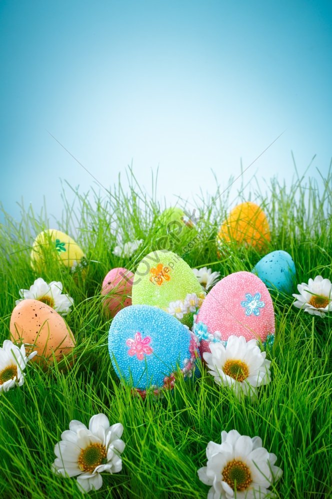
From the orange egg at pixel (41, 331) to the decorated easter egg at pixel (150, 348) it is 0.078 m.
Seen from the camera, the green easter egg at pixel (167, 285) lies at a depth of 0.458 m.
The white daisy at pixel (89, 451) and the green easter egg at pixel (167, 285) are 0.126 m apart.
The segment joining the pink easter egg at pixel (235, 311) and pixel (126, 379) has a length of 0.079 m.
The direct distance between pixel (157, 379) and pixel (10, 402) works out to 0.089 m.
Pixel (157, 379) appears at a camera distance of 0.417 m.
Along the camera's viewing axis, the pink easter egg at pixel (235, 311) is 0.433 m out.
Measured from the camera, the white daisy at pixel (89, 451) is 0.376 m away.
